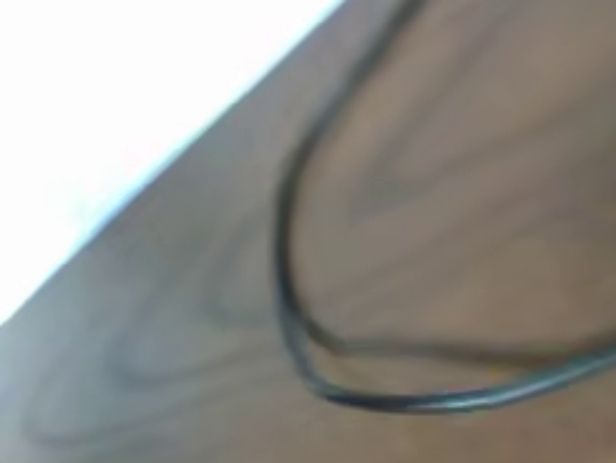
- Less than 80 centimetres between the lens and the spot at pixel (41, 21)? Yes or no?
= yes
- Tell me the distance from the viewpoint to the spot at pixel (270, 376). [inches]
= 11.9
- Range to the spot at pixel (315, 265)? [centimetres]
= 30.1
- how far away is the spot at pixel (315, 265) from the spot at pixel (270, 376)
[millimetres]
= 44
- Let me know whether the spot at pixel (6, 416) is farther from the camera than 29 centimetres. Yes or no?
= yes
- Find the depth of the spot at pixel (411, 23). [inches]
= 12.0
